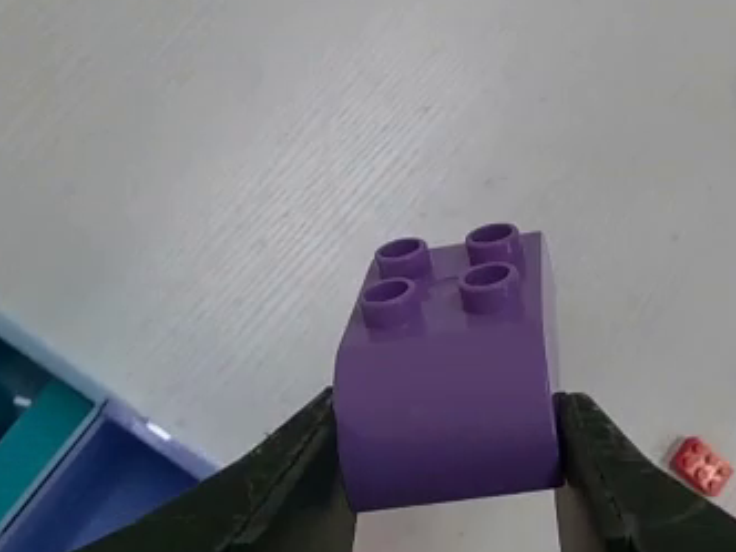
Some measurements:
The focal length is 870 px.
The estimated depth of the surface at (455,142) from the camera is 39.6 centimeters.
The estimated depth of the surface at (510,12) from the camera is 41.3 centimeters.
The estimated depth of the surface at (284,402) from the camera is 36.4 centimeters.
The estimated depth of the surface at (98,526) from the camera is 34.4 centimeters.
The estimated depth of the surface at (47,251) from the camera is 36.6 centimeters.
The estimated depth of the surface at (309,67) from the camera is 39.5 centimeters.
